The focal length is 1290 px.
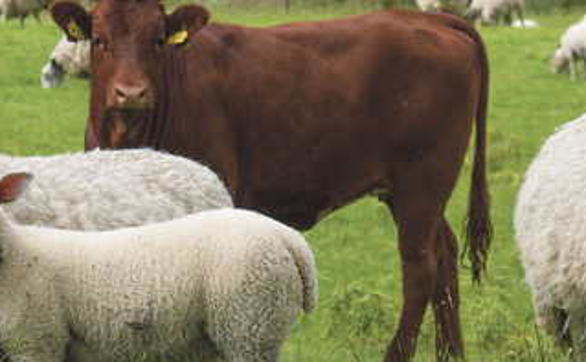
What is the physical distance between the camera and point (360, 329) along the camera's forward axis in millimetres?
9795

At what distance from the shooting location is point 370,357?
906cm

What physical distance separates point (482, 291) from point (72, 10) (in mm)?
4278

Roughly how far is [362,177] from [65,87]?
9.65m

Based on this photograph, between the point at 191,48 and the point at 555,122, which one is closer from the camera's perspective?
the point at 191,48

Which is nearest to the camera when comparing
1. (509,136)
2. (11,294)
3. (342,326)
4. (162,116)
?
(11,294)

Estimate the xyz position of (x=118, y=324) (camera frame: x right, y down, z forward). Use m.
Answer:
(-0.69, 0.57, 5.13)

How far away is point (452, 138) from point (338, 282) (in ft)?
9.78

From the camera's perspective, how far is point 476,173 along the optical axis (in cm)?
914

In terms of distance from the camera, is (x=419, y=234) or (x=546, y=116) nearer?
(x=419, y=234)

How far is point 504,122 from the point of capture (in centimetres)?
1625

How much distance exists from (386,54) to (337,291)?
2.75 meters

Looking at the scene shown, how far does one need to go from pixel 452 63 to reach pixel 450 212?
185 inches

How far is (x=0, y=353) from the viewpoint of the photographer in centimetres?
518

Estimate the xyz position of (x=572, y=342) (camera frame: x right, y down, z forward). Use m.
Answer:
(1.44, 0.83, 6.65)

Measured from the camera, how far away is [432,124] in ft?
28.8

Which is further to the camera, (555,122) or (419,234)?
(555,122)

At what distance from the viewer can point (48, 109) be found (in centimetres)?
1605

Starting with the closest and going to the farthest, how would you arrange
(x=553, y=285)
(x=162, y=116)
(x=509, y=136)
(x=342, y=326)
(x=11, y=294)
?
(x=11, y=294) < (x=553, y=285) < (x=162, y=116) < (x=342, y=326) < (x=509, y=136)

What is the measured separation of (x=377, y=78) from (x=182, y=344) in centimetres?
386

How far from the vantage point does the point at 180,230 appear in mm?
5266

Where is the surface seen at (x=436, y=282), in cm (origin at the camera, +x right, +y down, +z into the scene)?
(100, 70, 898)

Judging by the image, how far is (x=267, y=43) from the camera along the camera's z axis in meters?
8.58
